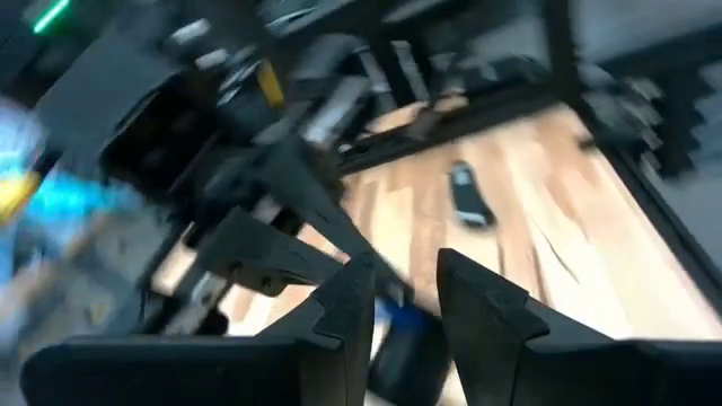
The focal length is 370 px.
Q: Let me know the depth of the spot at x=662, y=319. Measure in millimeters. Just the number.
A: 263
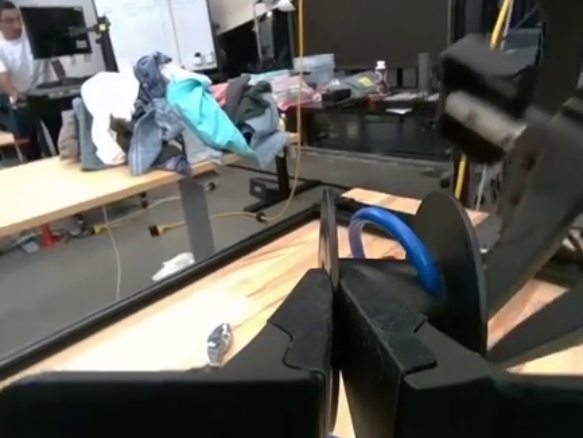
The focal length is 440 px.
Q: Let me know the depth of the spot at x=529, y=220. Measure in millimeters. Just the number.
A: 152
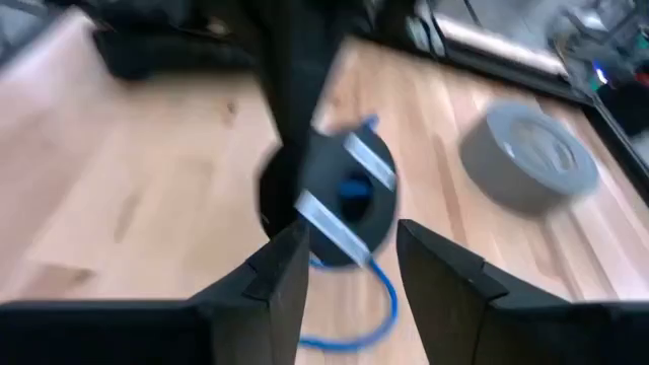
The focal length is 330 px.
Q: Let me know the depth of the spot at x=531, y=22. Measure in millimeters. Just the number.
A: 3275
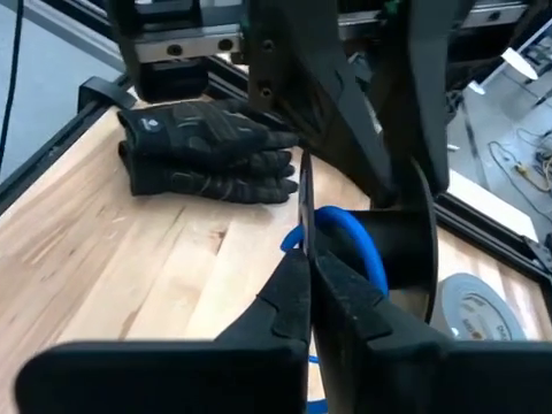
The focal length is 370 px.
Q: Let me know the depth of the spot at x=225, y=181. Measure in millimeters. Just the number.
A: 408
